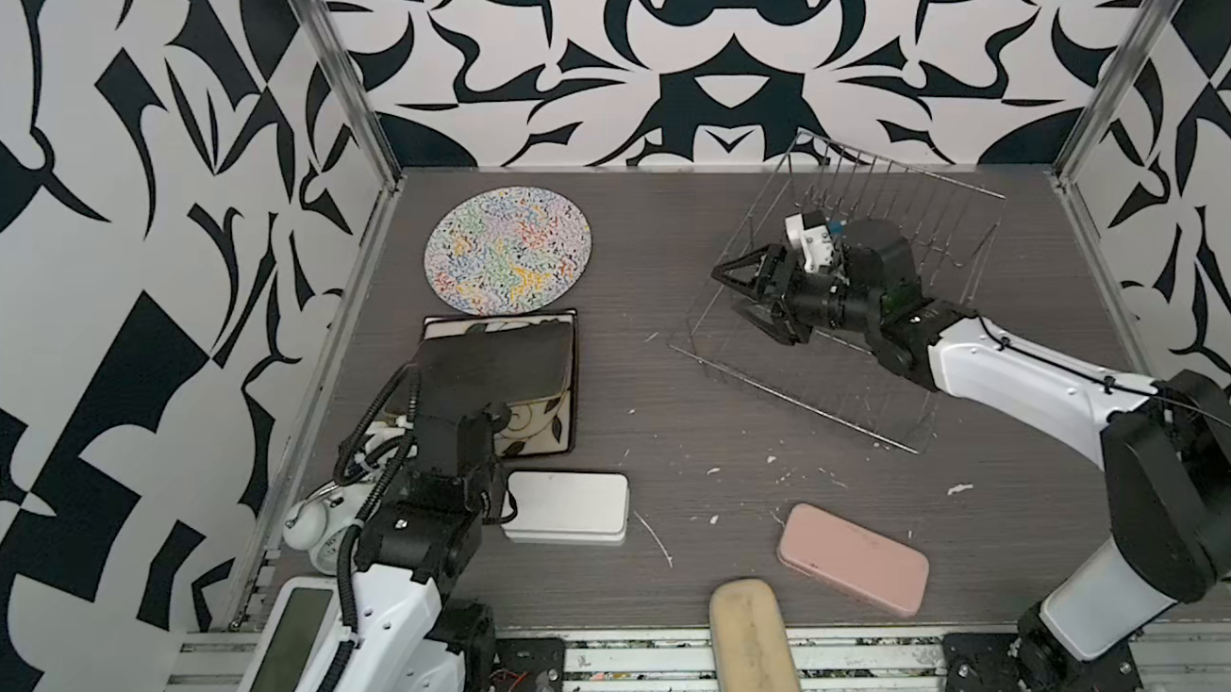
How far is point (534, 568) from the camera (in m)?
0.839
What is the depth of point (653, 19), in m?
1.071
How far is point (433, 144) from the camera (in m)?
1.238
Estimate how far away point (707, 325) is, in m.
0.992
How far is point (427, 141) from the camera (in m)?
1.232
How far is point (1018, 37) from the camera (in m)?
1.100
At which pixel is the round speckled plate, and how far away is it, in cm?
(498, 251), 112.8 cm
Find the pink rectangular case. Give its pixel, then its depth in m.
(889, 571), 0.802 m
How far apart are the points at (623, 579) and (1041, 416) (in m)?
0.516
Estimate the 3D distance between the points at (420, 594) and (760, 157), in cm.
90.2
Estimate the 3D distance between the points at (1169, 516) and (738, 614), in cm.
45.3
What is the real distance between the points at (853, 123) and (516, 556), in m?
0.838
